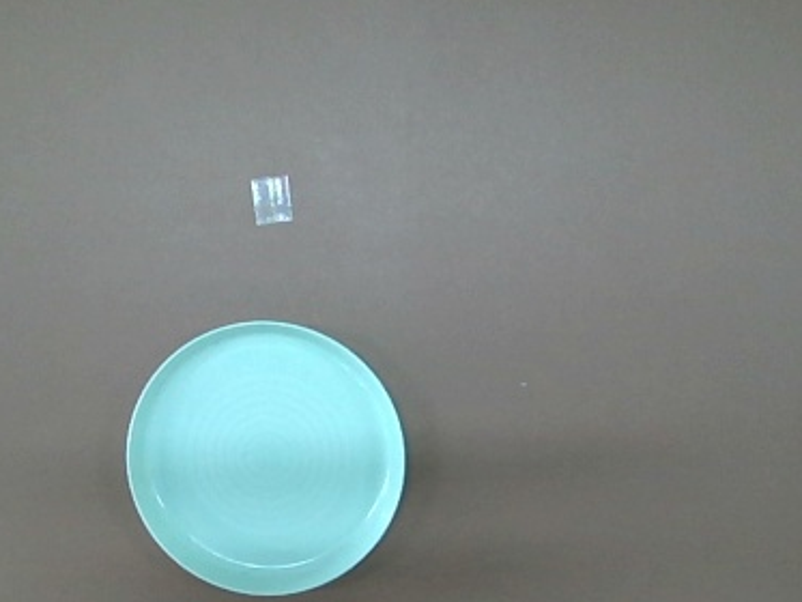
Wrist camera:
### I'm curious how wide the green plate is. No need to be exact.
Roughly 18 cm

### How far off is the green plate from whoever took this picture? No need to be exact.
Roughly 57 cm

